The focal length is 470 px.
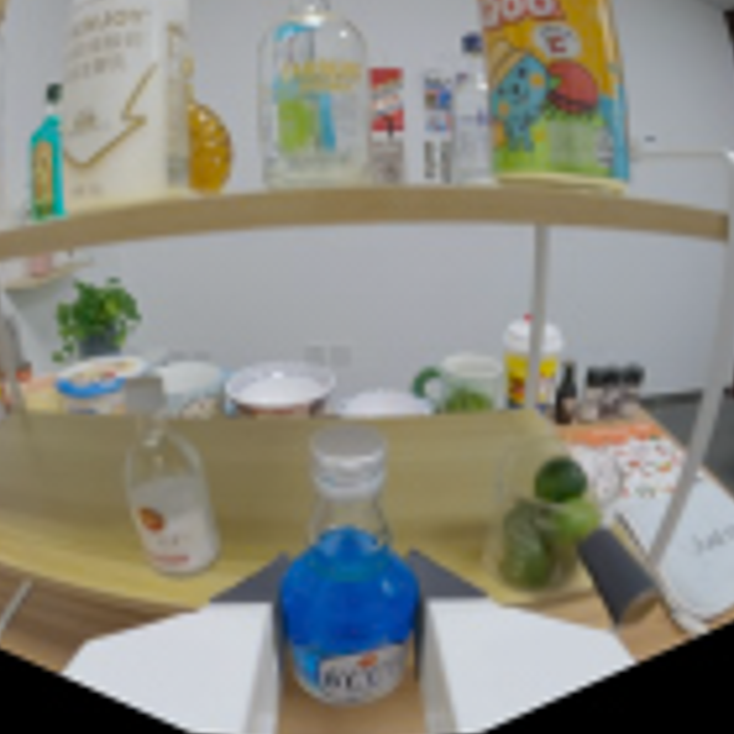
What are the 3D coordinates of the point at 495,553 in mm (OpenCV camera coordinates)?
(60, 87, 195)

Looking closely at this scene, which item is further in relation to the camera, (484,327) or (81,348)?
(484,327)

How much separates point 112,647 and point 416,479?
0.23 metres

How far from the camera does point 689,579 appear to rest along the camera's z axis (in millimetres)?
310

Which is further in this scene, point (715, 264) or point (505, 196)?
point (715, 264)

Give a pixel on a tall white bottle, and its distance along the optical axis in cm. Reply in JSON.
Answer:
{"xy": [128, 65], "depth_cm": 11.7}

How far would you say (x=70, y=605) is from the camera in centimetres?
31.8

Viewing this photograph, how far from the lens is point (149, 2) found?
0.364ft

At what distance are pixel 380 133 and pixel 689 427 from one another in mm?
2158

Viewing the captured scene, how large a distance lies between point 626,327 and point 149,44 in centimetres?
245.4

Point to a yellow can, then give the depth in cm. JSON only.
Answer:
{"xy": [547, 70], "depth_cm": 11.8}

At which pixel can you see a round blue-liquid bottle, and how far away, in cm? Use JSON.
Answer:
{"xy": [353, 616], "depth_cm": 9.2}

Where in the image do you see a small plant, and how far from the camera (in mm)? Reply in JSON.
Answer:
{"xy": [91, 311], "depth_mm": 1248}

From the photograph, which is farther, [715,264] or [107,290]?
[715,264]

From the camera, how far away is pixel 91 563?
0.19 m

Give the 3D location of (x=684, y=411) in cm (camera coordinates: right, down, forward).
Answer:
(183.7, 28.6, 216.7)

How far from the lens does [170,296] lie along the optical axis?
77.92 inches

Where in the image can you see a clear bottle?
(311,76)

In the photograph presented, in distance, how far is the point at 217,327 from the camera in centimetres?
204.2

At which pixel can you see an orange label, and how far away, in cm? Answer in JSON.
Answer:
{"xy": [149, 521], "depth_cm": 17.7}

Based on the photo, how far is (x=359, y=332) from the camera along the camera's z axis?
2072 mm

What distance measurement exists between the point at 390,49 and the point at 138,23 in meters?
1.95

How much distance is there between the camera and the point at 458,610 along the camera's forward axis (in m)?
0.09
